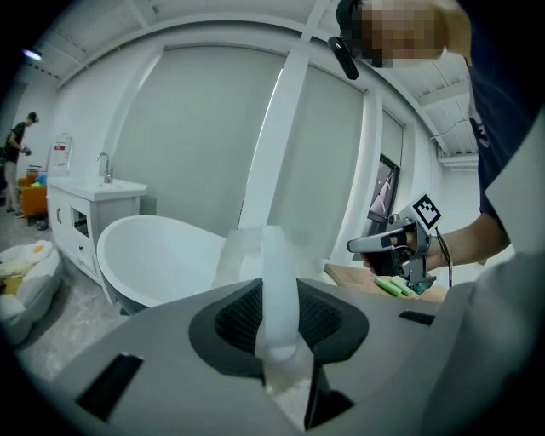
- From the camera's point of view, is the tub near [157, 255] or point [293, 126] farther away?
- Point [293, 126] sits farther back.
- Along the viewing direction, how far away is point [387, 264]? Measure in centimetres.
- I'd estimate 18.9cm.
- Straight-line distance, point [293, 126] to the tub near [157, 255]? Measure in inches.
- Looks like 55.4in.
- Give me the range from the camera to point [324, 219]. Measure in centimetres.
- Roughly 120.0cm from the viewpoint.
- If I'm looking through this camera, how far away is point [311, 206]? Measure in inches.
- Depth: 45.4in.
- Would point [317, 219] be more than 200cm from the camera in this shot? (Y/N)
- N.
